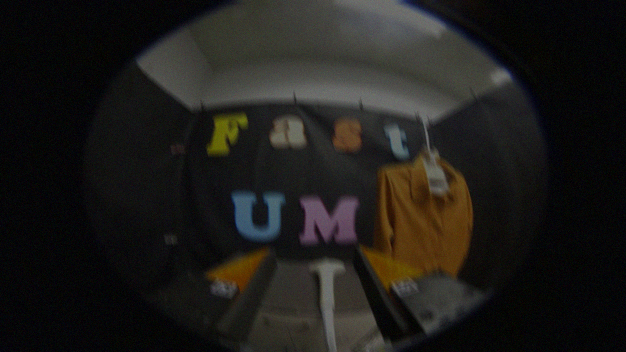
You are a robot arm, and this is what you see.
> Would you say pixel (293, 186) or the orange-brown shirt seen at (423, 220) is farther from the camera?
pixel (293, 186)
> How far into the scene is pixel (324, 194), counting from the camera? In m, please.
1.021 m
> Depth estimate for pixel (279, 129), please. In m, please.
1.044 m
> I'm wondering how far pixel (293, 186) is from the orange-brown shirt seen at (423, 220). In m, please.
0.769 m
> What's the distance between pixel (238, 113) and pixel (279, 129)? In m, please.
0.387 m
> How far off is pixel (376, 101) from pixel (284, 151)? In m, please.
1.012 m
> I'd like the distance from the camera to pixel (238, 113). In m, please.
1.027 m
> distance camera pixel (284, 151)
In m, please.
1.029 m
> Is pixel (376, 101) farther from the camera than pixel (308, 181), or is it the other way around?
pixel (376, 101)
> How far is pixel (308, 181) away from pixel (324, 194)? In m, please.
0.144 m
